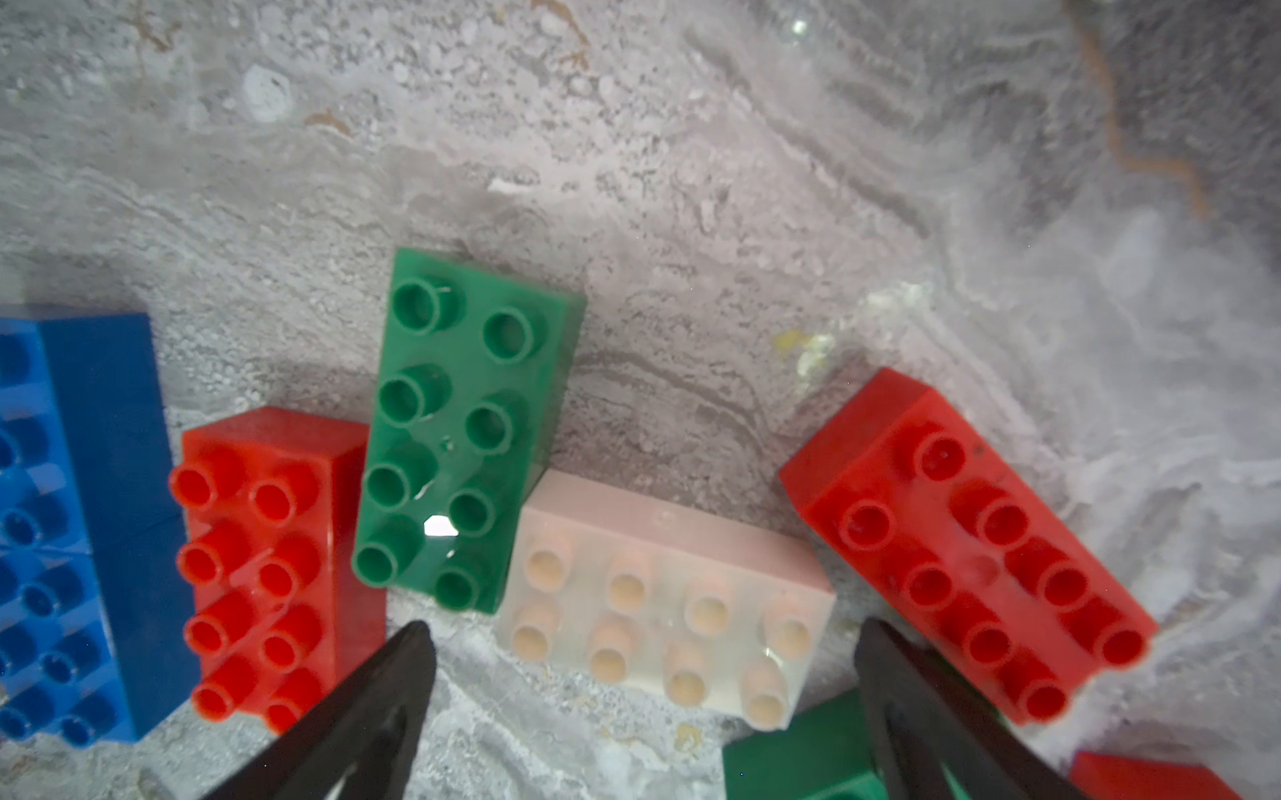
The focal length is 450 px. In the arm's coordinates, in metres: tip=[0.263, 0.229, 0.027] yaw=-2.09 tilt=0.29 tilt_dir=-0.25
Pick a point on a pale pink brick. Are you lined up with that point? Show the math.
Pale pink brick: pixel (665, 595)
Going straight down, the gripper lands at: (644, 648)
Error right in the image ≈ 0.005 m
Error up in the image ≈ 0.014 m
Image right, in the arm's axes = (cos(yaw), sin(yaw)) = (cos(-2.09), sin(-2.09)) = (-0.496, -0.868)
Image up, in the arm's axes = (-sin(yaw), cos(yaw)) = (0.868, -0.496)
Move = error right · image right + error up · image up = 0.005 · (-0.496, -0.868) + 0.014 · (0.868, -0.496) = (0.010, -0.011) m
Goal = tip + move = (0.263, 0.229) + (0.010, -0.011) = (0.273, 0.218) m
Distance to move = √(0.010² + (-0.011)²) = 0.015 m
Lined up (within 0.02 m)? 0.015 < 0.02, so yes
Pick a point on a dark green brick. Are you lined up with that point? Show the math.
Dark green brick: pixel (472, 428)
Going straight down, the gripper lands at: (644, 648)
Error right in the image ≈ -0.031 m
Error up in the image ≈ 0.046 m
Image right, in the arm's axes = (cos(yaw), sin(yaw)) = (cos(-2.09), sin(-2.09)) = (-0.496, -0.868)
Image up, in the arm's axes = (-sin(yaw), cos(yaw)) = (0.868, -0.496)
Move = error right · image right + error up · image up = -0.031 · (-0.496, -0.868) + 0.046 · (0.868, -0.496) = (0.055, 0.004) m
Goal = tip + move = (0.263, 0.229) + (0.055, 0.004) = (0.318, 0.233) m
Distance to move = √(0.055² + 0.004²) = 0.055 m
Lined up (within 0.02 m)? 0.055 ≥ 0.02, so no
